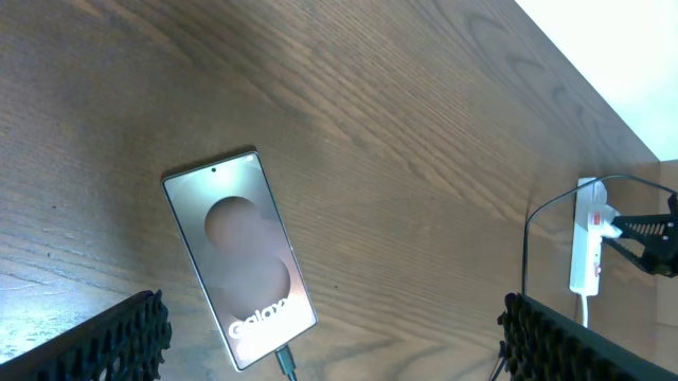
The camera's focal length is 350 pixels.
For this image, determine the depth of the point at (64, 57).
22.8 centimetres
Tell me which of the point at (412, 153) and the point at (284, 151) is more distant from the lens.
the point at (412, 153)
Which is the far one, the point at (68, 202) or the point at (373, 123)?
the point at (373, 123)
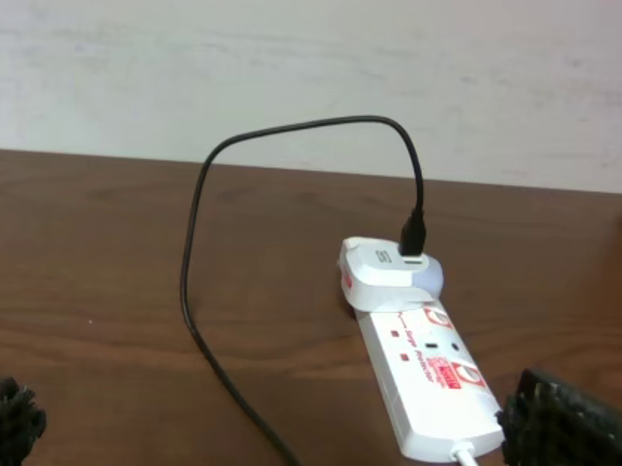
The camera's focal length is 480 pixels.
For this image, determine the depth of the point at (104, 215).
46.4 centimetres
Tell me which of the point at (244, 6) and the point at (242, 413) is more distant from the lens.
the point at (244, 6)
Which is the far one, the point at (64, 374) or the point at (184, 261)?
the point at (184, 261)
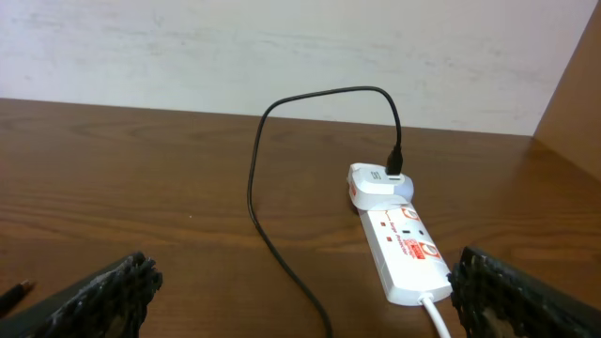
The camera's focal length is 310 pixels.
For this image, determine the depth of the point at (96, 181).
39.3 centimetres
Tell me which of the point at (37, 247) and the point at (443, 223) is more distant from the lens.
the point at (443, 223)
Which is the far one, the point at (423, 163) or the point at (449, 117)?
the point at (449, 117)
